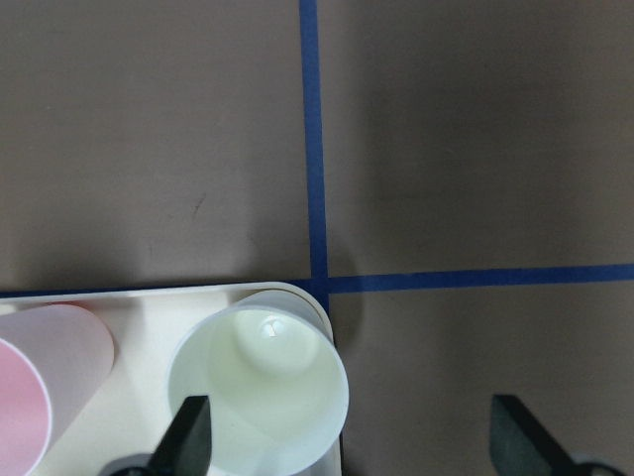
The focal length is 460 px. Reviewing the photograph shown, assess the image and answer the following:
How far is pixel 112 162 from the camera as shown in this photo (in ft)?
0.88

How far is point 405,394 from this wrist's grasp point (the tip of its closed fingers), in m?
0.13

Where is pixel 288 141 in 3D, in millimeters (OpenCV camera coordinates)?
(-18, -57, 266)

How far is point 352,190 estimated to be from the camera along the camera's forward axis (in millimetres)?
269

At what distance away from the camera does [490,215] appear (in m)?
0.27

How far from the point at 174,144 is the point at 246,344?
0.12 meters

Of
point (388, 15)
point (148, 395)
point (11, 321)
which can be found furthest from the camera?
point (148, 395)

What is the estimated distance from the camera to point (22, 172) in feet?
0.88

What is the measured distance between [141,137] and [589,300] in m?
0.28

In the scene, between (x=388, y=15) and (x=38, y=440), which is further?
(x=388, y=15)

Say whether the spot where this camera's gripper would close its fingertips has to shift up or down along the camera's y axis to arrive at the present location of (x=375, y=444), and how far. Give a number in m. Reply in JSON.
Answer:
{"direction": "down", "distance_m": 0.069}

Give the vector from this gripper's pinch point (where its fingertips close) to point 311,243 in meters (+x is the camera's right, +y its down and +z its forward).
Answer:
(-0.017, -0.055, 0.111)

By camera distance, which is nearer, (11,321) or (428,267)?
(11,321)

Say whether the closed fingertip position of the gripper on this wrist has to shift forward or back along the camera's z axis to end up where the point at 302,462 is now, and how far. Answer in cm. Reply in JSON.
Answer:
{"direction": "forward", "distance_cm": 4.4}

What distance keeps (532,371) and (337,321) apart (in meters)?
0.12

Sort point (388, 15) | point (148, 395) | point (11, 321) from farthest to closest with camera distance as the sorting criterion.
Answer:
point (148, 395) > point (388, 15) > point (11, 321)

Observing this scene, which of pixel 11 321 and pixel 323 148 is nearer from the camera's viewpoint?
pixel 11 321

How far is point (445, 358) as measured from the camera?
278 mm

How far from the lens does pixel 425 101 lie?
0.26 m

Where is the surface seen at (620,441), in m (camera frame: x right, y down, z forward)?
(0.186, 0.124, 0.282)

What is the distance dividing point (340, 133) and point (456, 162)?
0.227 feet

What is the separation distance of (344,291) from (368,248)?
2.9 cm

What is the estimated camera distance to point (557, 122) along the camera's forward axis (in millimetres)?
264

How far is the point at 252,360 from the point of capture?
0.911 feet

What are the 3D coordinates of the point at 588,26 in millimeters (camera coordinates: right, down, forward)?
(153, -121, 259)

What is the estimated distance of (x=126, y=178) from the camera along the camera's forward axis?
0.27 m
